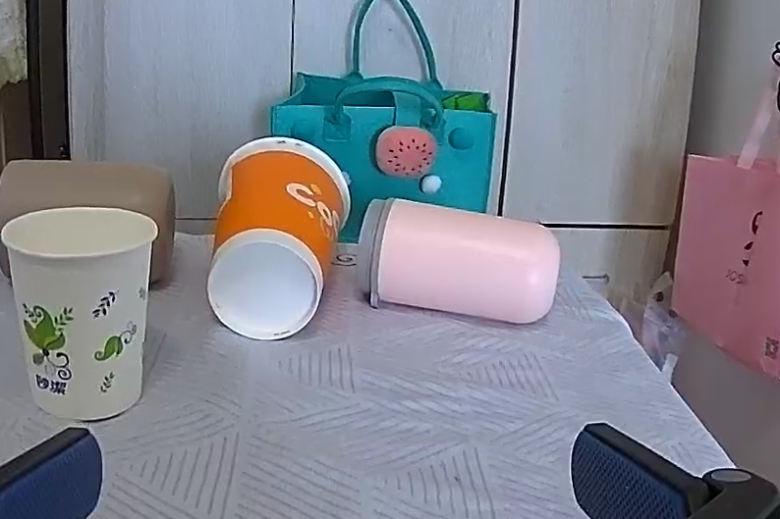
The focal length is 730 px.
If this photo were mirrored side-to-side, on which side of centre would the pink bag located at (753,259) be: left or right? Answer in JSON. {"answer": "left"}
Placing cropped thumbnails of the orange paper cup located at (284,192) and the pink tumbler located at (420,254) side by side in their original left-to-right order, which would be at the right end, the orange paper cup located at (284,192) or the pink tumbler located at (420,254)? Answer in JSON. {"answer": "the pink tumbler"}
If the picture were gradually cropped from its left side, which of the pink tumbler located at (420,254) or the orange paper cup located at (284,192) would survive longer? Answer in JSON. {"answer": "the pink tumbler"}
